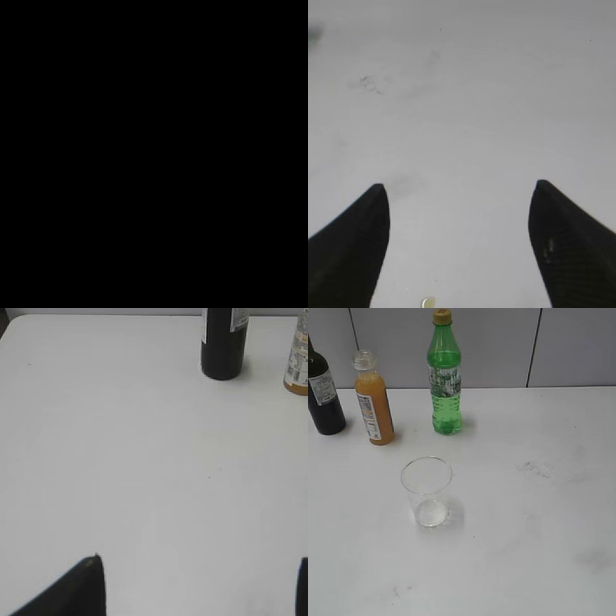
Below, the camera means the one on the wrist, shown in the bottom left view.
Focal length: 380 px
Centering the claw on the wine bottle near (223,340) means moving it 3.5 cm to the right and 7.2 cm up.
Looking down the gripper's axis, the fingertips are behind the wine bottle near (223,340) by 43.7 cm.
